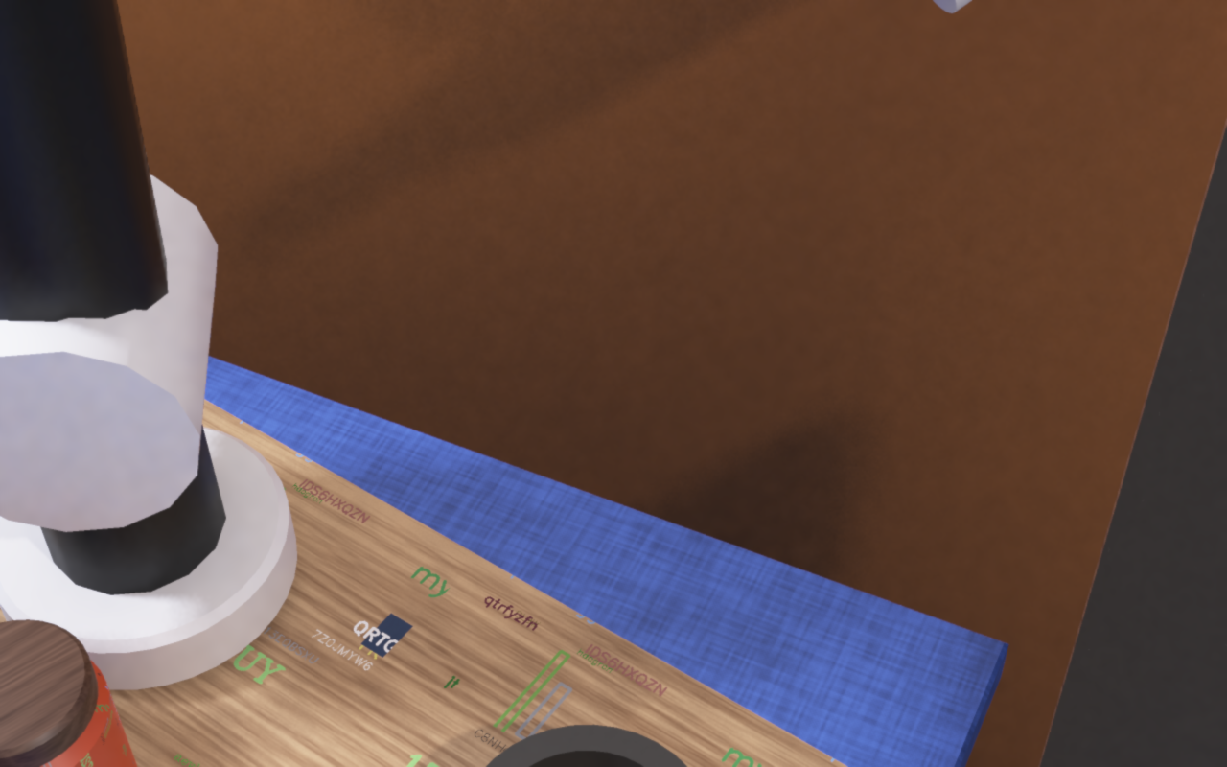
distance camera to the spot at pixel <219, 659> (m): 0.789
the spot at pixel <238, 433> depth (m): 0.893
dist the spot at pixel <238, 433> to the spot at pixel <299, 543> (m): 0.080
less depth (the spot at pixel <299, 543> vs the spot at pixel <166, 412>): spot at pixel <166, 412>
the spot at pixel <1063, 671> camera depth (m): 1.276
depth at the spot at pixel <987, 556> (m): 1.231
